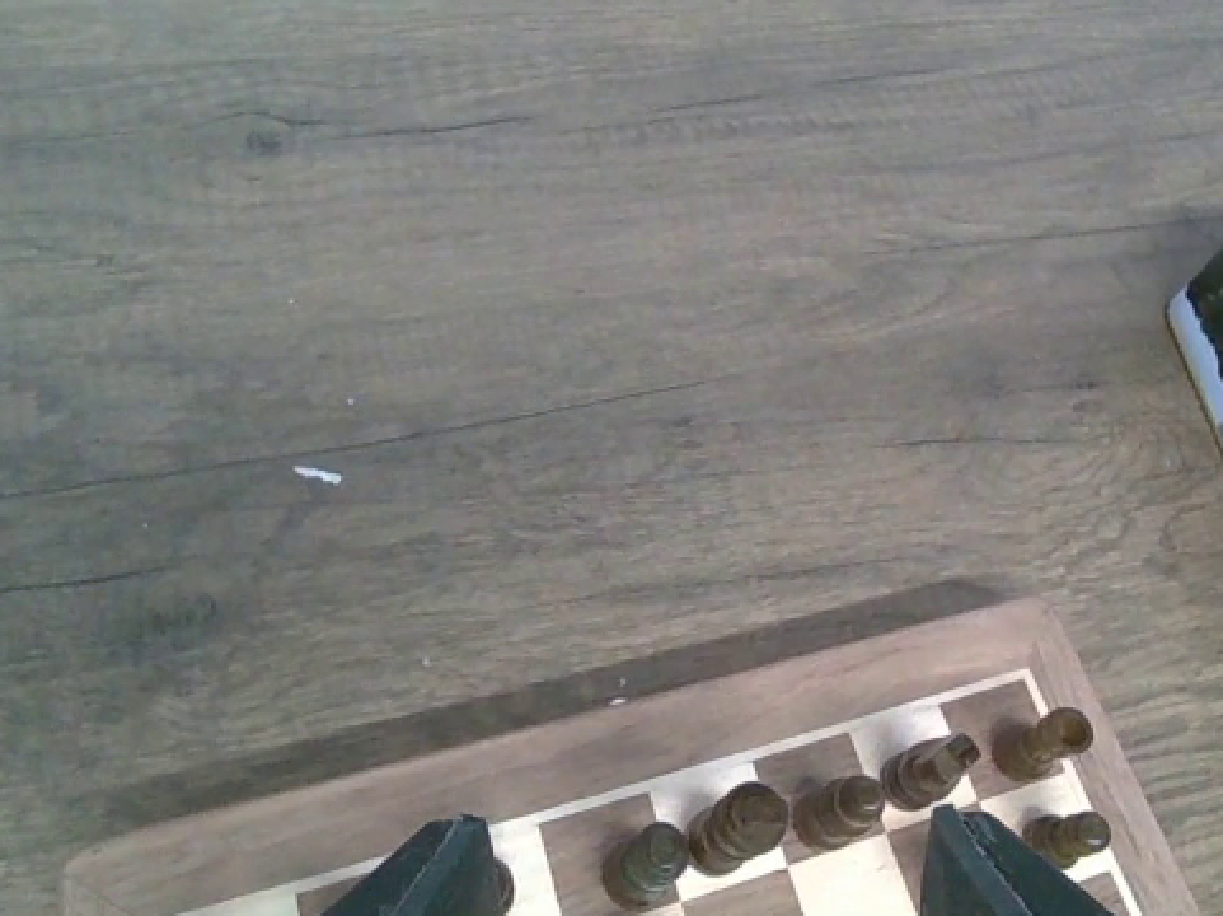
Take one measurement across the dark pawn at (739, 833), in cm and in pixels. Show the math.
Real size ≈ 1.5 cm
Opposite edges: (717, 804), (757, 857)
Apparent size = √((757 − 717)² + (857 − 804)²) = 66 px
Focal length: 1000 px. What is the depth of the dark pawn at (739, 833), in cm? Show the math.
Distance from the camera = focal length × real size ÷ apparent size = 1000 × 1.5 ÷ 66 = 22.7 cm
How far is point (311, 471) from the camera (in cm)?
32.0
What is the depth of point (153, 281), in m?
0.340
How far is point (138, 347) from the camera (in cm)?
32.8
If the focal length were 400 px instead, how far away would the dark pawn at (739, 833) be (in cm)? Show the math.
Distance from the camera = focal length × real size ÷ apparent size = 400 × 1.5 ÷ 66 = 9.1 cm
